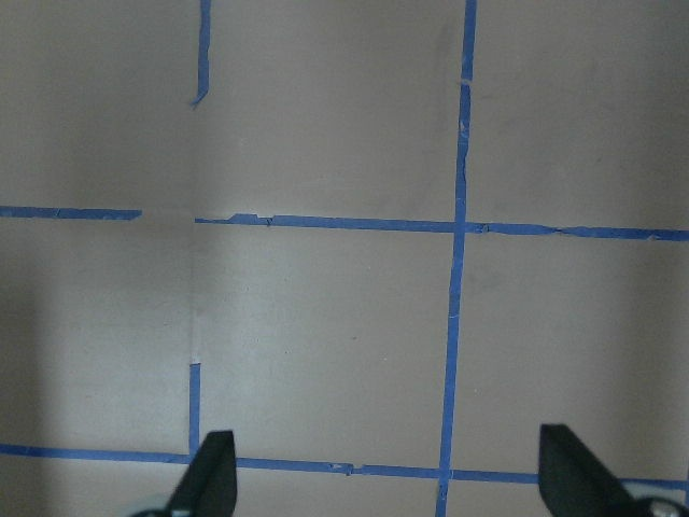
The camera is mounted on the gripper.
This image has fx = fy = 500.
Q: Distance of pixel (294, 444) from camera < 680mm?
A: Yes.
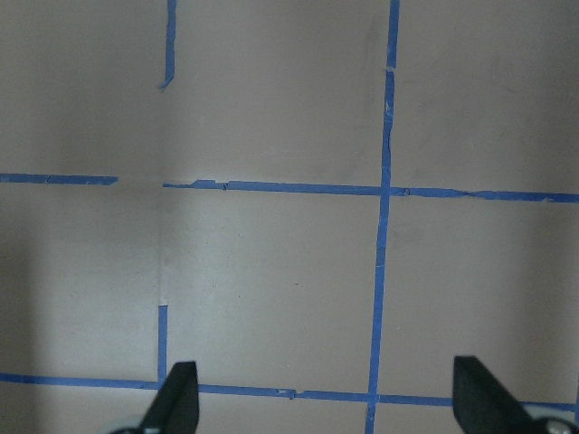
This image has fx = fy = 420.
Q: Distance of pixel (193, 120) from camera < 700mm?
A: Yes.
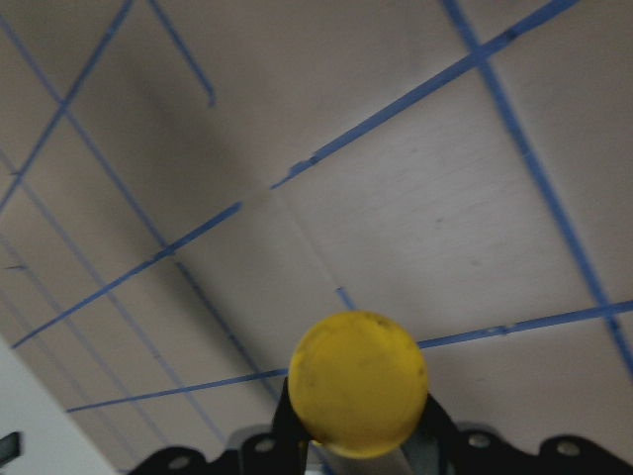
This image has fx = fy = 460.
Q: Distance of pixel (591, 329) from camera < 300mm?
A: No.
